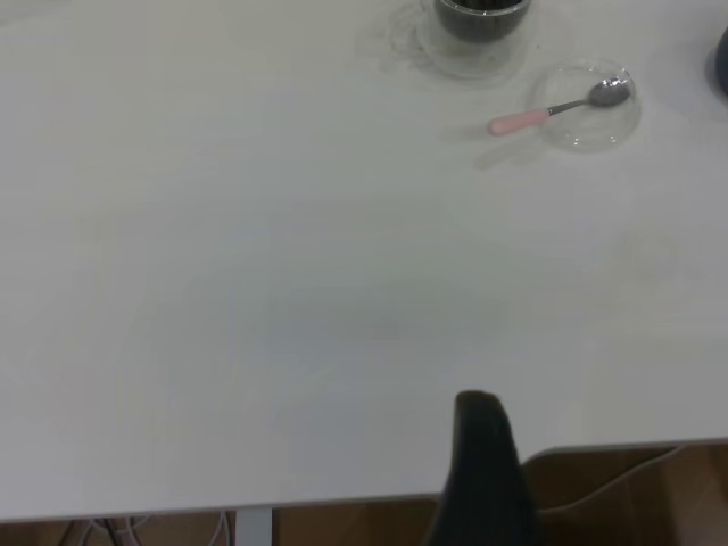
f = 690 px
Q1. 30 cm — is the surface at (130, 423) closer than that to the camera? (yes/no)
A1. No

Q2. 20 cm — is the surface at (254, 495) closer than that to the camera? (yes/no)
A2. No

Q3. 24 cm — is the surface at (113, 246) closer than that to the camera? (yes/no)
A3. No

Q4. 100 cm — is the surface at (589, 216) closer than that to the camera? (yes/no)
A4. Yes

Q5. 30 cm — is the surface at (357, 163) closer than that to the camera? (yes/no)
A5. No

Q6. 90 cm — is the surface at (306, 436) closer than that to the camera? (yes/no)
A6. Yes

Q7. What is the distance between the surface at (168, 151) and the surface at (589, 216), measured point to point, in cm?
A7. 34

Q8. need distance the surface at (113, 246) to the surface at (306, 436)
(in cm)
A8. 21

